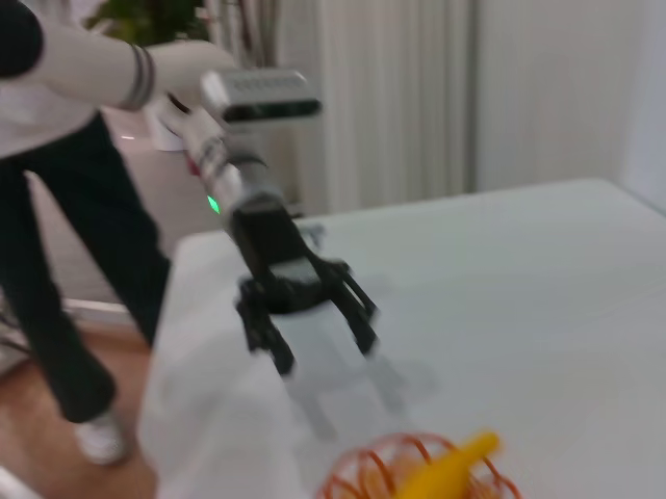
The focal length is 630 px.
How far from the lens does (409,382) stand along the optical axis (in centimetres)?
52.6

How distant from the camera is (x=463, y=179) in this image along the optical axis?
165.8 cm

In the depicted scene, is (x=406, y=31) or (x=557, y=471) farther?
(x=406, y=31)

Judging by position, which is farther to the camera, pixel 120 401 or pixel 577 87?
pixel 120 401

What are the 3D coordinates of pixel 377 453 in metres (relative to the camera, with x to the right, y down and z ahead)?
(0.026, 0.144, 0.449)

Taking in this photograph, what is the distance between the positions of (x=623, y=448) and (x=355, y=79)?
54.67 inches

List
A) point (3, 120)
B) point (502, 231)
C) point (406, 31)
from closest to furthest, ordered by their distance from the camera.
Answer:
point (502, 231), point (3, 120), point (406, 31)

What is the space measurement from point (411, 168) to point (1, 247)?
1.013m

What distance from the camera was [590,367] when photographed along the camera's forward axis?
0.520 m

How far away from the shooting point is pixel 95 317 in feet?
6.860

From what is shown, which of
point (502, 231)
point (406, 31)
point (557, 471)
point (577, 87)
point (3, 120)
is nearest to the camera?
point (557, 471)

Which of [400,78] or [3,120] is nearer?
[3,120]

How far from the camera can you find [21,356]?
193.7 centimetres

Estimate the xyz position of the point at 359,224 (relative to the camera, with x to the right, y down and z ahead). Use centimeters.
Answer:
(2.6, -3.6, 83.1)

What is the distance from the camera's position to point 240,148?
1.817 ft

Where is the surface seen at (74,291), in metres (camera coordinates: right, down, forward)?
(-0.948, 0.146, 2.268)

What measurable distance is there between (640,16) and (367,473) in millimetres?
661

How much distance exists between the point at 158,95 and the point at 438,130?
113.9 centimetres

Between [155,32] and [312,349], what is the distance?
3.383m

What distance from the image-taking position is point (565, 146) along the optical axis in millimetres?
1027

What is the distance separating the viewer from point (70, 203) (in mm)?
1264

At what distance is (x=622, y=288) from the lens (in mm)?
621

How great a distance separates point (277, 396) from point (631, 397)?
0.910 feet
